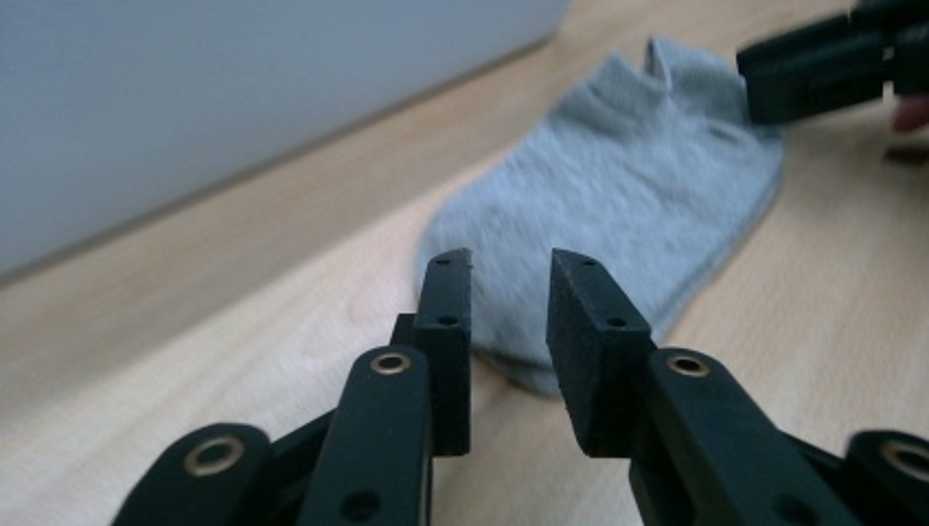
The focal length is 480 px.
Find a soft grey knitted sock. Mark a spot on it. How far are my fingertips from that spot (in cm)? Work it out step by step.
Where the fingertips would meet: at (505, 295), depth ≈ 11.4 cm
Soft grey knitted sock: at (634, 185), depth ≈ 17.1 cm
Forward = object depth - fingertip depth = 17.1 - 11.4 = 5.7 cm
Right of the fingertips ≈ 5.1 cm
Down from the fingertips ≈ -3.6 cm
Straight-line distance = sqrt(forward^2 + right^2 + down^2) = sqrt(5.7^2 + 5.1^2 + (-3.6)^2) = 8.5 cm
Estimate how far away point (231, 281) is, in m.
0.139
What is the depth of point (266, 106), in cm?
15.0
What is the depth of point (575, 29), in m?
0.265
